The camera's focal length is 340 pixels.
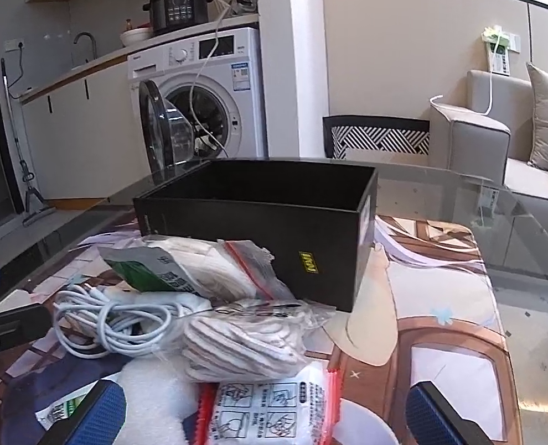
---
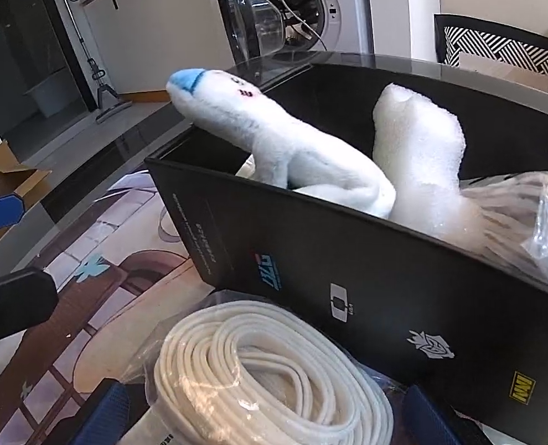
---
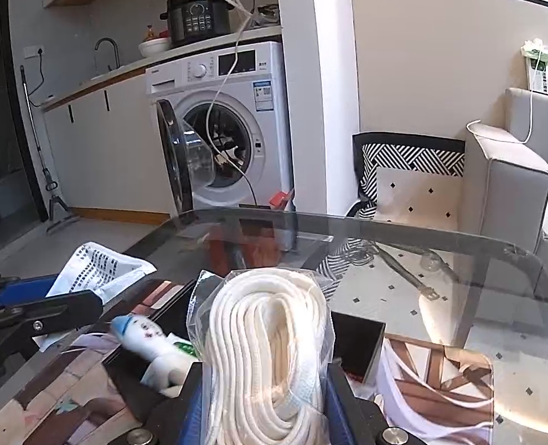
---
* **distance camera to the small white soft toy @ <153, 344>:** 21.2 centimetres
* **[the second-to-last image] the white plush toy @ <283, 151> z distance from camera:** 10.2 centimetres
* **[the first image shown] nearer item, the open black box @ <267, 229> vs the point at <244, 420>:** the point at <244, 420>
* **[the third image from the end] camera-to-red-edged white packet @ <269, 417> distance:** 12.6 centimetres
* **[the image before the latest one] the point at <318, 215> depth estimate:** 8.6 centimetres
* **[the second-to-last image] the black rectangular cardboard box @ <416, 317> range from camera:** 8.5 centimetres
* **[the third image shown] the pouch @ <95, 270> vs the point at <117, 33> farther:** the point at <117, 33>
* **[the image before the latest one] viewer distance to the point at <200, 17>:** 134.3 centimetres
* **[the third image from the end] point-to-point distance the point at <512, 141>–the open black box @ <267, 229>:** 155.7 centimetres
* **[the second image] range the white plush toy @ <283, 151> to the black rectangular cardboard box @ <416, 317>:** 6.2 centimetres
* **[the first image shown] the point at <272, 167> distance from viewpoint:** 33.1 centimetres
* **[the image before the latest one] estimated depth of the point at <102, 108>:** 202.4 centimetres
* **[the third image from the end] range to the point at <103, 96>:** 155.3 centimetres
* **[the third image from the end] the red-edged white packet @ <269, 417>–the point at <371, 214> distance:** 18.5 centimetres
